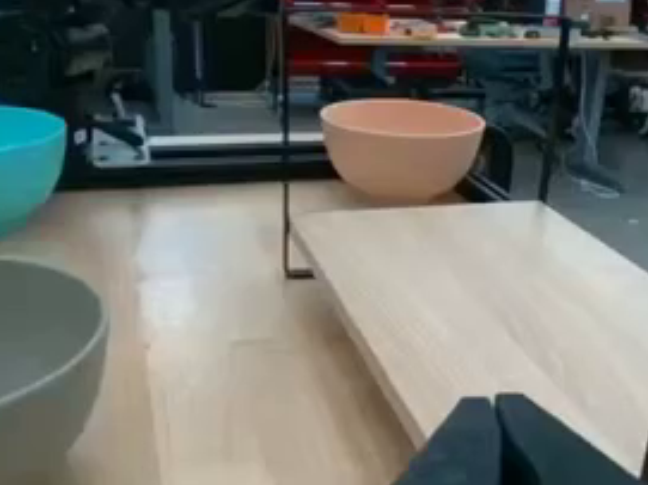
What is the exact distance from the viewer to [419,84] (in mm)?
3313

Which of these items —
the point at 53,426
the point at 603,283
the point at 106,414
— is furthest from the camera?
the point at 603,283

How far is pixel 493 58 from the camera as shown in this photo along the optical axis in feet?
11.578

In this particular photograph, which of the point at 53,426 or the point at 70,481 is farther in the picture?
the point at 70,481

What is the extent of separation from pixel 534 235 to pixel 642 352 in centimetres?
16.1

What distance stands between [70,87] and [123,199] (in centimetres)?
10.2

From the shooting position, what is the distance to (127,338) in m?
0.467

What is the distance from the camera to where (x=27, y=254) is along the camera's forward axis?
586 mm

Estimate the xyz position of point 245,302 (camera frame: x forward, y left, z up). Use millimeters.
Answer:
(514, 50, -40)

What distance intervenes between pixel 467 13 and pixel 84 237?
307.9 centimetres

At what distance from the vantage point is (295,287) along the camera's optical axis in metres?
0.537

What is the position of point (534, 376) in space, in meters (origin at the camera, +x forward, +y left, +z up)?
(0.345, -0.097, -0.061)

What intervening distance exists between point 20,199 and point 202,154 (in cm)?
23.0

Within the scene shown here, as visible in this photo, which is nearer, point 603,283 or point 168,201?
point 603,283

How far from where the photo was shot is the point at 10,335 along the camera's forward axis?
0.378m

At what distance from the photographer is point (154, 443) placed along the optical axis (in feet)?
1.218

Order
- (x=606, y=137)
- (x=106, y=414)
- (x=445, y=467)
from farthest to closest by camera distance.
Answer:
(x=606, y=137)
(x=106, y=414)
(x=445, y=467)

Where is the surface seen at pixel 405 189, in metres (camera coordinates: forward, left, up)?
(0.669, -0.071, 0.044)

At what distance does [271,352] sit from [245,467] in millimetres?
107

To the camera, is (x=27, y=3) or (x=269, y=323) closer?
(x=269, y=323)

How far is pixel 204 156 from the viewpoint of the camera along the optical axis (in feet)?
2.607

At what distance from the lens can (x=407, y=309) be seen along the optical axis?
408mm

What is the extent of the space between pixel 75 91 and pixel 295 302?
0.311 m
